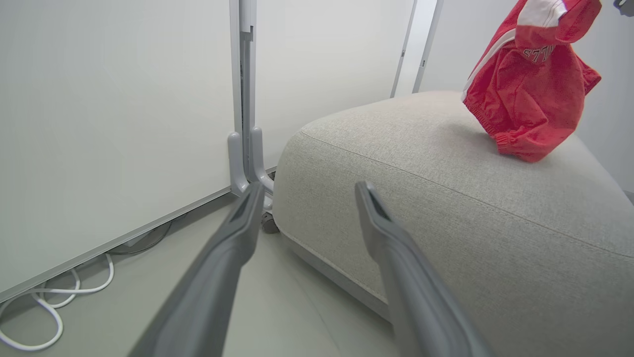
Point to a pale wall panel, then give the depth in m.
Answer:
(99, 124), 0.409 m

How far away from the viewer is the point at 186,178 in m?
0.592

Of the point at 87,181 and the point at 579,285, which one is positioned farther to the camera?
the point at 87,181

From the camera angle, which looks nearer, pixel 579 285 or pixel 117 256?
pixel 579 285

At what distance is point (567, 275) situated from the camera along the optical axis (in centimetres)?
23.9

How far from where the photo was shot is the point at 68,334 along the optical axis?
39.5 cm

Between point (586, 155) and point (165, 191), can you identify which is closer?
point (586, 155)

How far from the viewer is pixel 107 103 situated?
1.336ft

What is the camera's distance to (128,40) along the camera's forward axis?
39.8cm

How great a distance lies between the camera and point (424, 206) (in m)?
0.317

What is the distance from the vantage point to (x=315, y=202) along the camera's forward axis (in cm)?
42.7

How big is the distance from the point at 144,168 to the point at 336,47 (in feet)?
2.399

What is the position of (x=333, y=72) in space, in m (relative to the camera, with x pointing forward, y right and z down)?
(0.925, 0.065, -0.384)

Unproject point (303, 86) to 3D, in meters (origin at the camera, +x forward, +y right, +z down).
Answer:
(0.818, -0.046, -0.290)

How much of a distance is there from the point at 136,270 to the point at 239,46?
57.6 cm

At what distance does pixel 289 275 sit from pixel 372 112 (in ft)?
1.354

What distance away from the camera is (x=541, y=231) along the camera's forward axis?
0.258m

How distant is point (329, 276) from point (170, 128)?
0.463m
